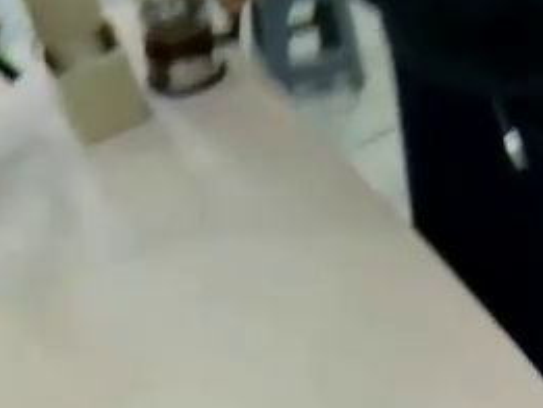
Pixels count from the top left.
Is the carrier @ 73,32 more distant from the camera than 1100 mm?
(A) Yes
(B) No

(B) No

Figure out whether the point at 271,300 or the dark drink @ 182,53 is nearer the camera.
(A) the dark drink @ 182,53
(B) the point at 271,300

(B) the point at 271,300

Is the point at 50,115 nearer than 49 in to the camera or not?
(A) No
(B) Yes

(B) Yes

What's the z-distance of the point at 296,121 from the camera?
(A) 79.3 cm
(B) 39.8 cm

(A) 79.3 cm

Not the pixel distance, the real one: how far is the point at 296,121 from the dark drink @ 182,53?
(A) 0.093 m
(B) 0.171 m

(B) 0.171 m

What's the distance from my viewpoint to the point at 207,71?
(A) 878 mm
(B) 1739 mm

(A) 878 mm

